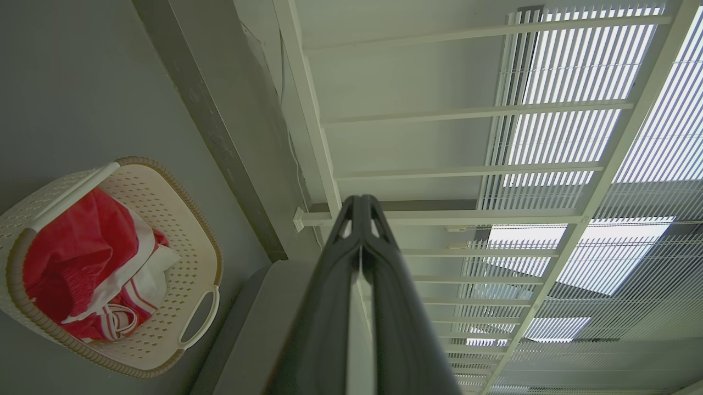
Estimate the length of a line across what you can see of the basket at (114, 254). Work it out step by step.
True size ≈ 23.8 cm
Opposite edges: (65, 346), (162, 166)
Size in the image = √((162 − 65)² + (346 − 166)²) = 204 px
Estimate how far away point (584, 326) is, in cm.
144.7
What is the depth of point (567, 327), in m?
1.476
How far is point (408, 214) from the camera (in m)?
0.973
